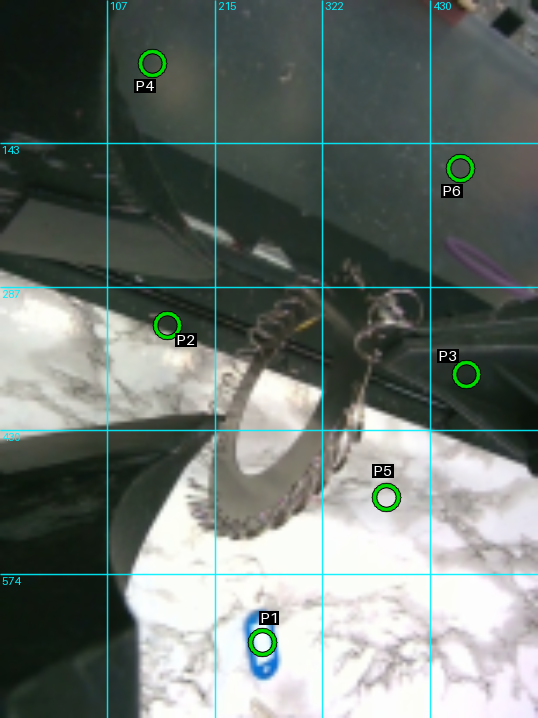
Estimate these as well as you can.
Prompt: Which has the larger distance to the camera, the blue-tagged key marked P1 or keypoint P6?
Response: Keypoint P6

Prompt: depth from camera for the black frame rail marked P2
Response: 345 millimetres

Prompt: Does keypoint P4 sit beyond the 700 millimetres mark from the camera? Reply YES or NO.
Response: NO

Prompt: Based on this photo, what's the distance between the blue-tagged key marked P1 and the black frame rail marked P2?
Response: 251 millimetres

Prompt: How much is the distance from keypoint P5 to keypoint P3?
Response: 265 millimetres

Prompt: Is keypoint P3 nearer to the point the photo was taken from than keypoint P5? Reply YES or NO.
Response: YES

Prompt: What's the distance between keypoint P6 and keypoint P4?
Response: 346 millimetres

